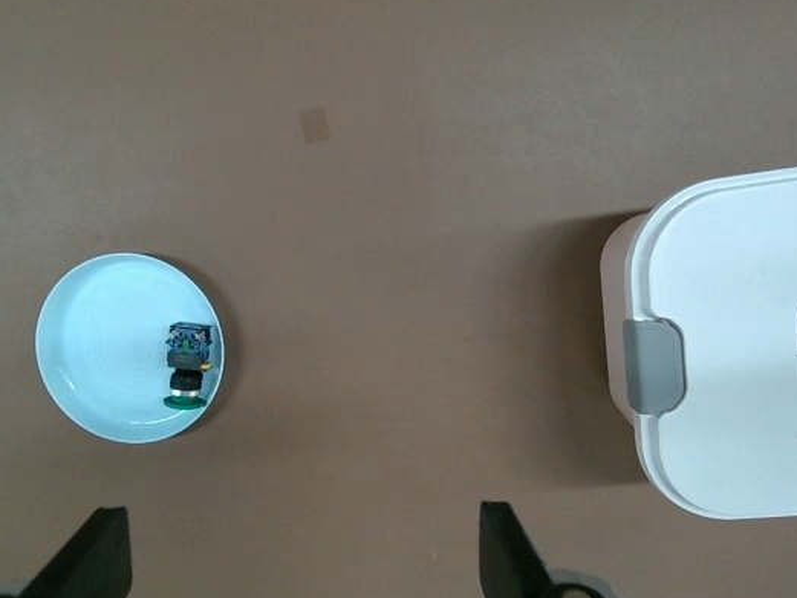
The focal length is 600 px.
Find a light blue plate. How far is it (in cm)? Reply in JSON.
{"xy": [107, 314], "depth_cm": 57.5}
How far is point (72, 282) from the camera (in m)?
0.56
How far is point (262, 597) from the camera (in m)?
0.60
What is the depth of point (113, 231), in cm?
56.7
